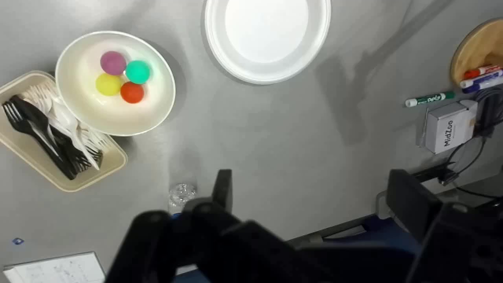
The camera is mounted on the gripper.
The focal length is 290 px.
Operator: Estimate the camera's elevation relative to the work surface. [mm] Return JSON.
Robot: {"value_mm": 543}
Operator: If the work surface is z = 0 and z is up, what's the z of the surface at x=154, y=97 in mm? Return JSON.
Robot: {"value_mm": 22}
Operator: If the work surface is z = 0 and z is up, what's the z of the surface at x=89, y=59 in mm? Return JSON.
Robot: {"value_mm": 17}
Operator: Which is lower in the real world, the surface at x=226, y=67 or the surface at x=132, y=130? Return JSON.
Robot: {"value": "surface at x=226, y=67"}
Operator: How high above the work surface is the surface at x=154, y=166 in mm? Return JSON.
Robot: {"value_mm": 0}
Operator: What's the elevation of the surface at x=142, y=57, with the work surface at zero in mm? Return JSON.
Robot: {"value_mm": 15}
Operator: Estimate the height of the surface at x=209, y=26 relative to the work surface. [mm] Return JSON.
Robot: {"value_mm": 19}
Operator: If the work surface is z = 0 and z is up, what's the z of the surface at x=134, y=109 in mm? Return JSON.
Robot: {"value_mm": 21}
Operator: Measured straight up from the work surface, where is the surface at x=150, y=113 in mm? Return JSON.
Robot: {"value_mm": 36}
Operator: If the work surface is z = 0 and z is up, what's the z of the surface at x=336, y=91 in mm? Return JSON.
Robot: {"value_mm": 0}
